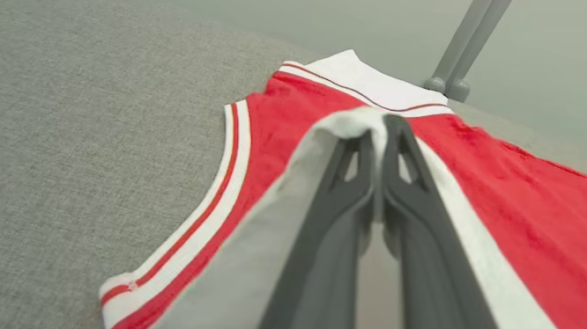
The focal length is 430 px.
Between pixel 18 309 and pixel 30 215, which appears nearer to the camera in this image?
pixel 18 309

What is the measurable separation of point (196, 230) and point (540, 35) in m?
0.664

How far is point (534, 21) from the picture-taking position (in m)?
0.621

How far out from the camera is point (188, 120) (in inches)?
10.52

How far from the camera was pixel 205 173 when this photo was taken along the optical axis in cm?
24.2

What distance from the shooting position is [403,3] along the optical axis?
61.8 centimetres

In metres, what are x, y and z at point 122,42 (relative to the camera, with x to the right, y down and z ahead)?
(-0.118, -0.086, 0.310)

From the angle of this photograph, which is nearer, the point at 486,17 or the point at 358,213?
the point at 358,213

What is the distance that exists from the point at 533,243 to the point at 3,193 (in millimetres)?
282

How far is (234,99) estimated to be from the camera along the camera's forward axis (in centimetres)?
29.3

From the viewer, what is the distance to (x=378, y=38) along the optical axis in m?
0.659

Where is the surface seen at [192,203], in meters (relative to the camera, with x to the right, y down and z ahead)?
(-0.048, 0.018, 0.226)

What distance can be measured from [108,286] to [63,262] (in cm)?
2.5

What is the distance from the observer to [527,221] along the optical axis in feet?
0.874

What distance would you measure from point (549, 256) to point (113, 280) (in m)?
0.238

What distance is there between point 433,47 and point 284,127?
48.2 centimetres

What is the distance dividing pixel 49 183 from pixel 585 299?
0.952 feet

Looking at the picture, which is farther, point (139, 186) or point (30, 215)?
point (139, 186)

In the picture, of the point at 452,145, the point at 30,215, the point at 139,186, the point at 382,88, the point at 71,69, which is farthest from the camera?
the point at 382,88

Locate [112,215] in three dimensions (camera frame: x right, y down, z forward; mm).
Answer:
(-80, 22, 212)

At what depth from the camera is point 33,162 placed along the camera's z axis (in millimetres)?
222

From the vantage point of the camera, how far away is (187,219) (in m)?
0.218

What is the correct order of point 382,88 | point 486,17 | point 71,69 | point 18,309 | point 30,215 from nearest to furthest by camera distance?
point 18,309 → point 30,215 → point 71,69 → point 382,88 → point 486,17
